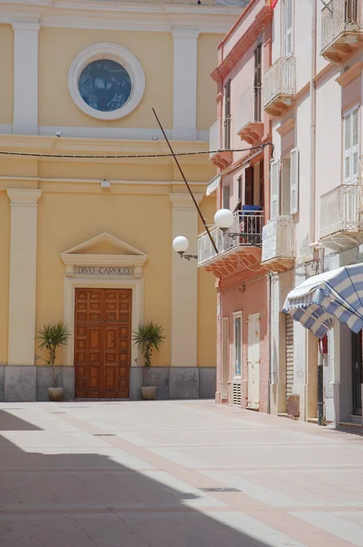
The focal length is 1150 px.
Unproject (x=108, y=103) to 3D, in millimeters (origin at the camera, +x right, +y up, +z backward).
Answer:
(-2380, 5584, -37688)

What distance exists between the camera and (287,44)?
24719mm

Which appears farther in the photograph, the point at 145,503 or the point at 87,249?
the point at 87,249

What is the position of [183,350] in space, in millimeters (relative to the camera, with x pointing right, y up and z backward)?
(72, -2440, -36344)

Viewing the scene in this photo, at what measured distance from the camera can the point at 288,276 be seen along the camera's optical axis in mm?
24641

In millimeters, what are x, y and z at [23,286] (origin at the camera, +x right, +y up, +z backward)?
(-4945, -413, -35875)

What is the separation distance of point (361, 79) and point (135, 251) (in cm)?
1768

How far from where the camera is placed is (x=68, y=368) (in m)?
35.8

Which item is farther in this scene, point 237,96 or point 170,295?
point 170,295

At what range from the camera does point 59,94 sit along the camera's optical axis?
121 ft

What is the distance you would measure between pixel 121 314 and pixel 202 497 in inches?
1019

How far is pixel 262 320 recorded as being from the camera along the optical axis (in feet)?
87.7

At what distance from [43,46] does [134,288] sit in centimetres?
831

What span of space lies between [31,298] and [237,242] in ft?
34.7

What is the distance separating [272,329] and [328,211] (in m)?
6.41

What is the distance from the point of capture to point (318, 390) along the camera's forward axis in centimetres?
2164

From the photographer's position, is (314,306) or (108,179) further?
(108,179)

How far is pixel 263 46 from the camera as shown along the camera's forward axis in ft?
88.8

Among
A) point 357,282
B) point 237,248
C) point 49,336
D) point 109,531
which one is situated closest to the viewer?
point 109,531

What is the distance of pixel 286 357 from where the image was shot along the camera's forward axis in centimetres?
2505

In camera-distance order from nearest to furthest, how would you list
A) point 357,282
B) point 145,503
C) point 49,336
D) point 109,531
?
point 109,531
point 145,503
point 357,282
point 49,336

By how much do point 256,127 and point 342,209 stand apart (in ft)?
27.2

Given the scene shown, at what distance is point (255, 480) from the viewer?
40.4 ft
